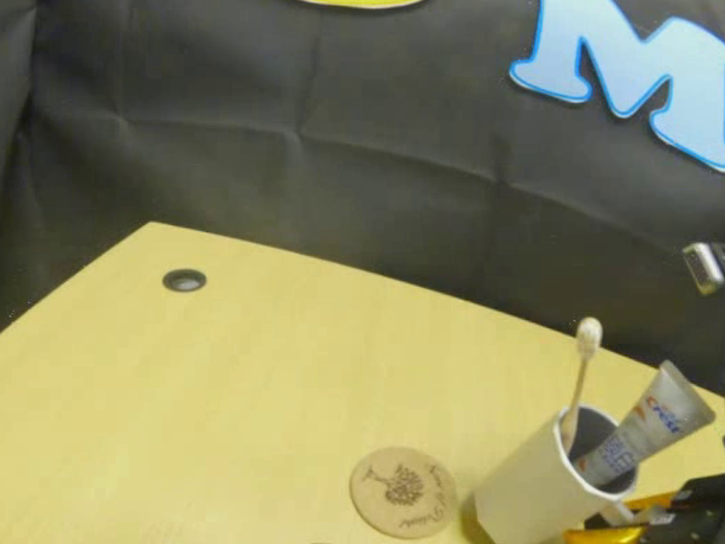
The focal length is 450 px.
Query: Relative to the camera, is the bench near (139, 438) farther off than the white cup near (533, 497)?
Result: Yes
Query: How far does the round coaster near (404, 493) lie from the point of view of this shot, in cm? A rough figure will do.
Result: 35 cm
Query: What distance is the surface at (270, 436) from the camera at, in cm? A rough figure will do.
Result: 38 cm
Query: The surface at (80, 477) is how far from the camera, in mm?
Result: 272 mm
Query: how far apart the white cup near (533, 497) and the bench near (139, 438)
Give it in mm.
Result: 338 mm
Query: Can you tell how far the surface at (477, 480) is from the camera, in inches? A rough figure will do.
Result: 15 in
